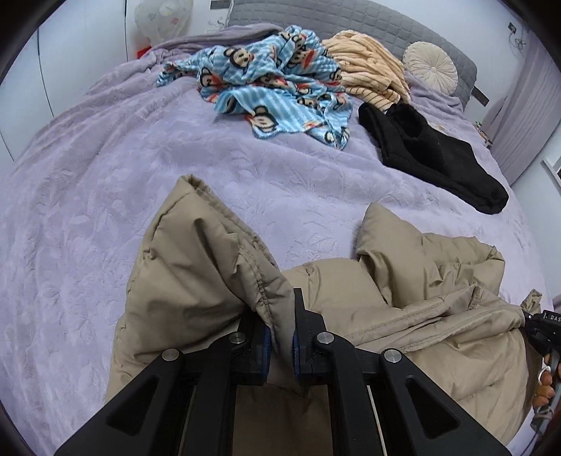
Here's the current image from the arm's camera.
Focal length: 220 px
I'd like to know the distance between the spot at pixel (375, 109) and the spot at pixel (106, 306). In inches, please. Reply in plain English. Straight-line distance, the spot at pixel (375, 109) to the spot at pixel (106, 306): 21.3 inches.
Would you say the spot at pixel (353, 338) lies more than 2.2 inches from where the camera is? Yes
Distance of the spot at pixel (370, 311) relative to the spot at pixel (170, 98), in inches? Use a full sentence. A straight line from the spot at pixel (170, 98) to the spot at pixel (370, 311) would be 19.2 inches long.
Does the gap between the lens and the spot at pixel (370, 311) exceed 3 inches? Yes
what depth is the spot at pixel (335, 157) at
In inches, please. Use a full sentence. The distance from the camera to the spot at pixel (335, 157) is 11.4 inches.
